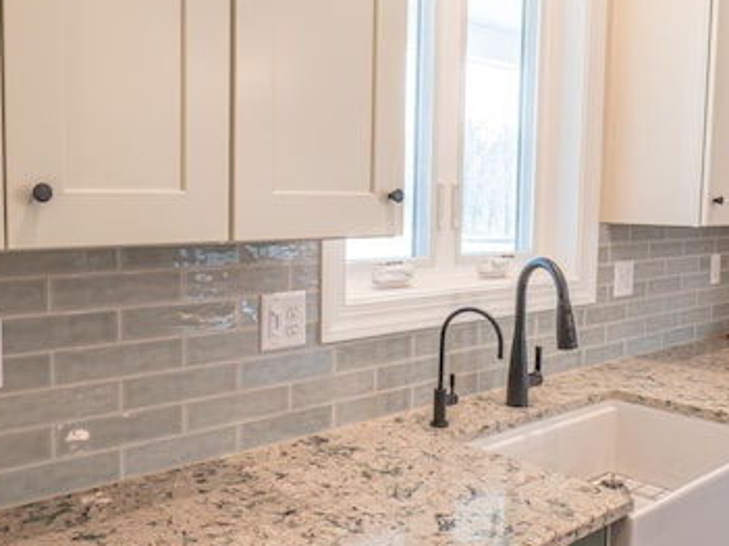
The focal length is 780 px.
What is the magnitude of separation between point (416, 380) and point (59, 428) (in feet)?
3.05

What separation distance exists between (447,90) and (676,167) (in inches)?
31.5

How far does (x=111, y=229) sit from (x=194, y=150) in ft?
0.56

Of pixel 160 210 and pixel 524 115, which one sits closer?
pixel 160 210

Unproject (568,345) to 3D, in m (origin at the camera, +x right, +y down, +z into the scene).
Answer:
(0.49, 0.17, 1.92)

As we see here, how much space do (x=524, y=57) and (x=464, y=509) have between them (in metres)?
1.57

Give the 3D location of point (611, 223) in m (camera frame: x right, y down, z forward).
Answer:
(0.79, -0.16, 2.58)

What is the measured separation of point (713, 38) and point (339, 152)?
1.59 metres

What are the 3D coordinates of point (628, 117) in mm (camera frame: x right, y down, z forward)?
(829, -494, 2526)

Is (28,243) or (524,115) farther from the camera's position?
(524,115)

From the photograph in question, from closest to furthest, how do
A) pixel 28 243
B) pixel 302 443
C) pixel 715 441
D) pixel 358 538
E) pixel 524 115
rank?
pixel 28 243
pixel 358 538
pixel 302 443
pixel 715 441
pixel 524 115

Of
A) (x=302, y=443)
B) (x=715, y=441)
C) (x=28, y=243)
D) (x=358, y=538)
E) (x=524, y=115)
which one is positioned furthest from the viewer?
(x=524, y=115)

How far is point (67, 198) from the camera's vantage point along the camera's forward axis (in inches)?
37.7

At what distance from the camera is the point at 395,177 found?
1404mm

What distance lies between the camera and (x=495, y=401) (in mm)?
2080

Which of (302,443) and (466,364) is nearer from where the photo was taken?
(302,443)

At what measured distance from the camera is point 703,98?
2.40 meters

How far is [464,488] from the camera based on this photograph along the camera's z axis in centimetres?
145

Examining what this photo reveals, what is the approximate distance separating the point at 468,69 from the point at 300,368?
3.44 feet

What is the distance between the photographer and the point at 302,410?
67.8 inches

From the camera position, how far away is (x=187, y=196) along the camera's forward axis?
1088mm

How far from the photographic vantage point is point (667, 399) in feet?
7.16

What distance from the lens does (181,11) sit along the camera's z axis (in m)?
1.06
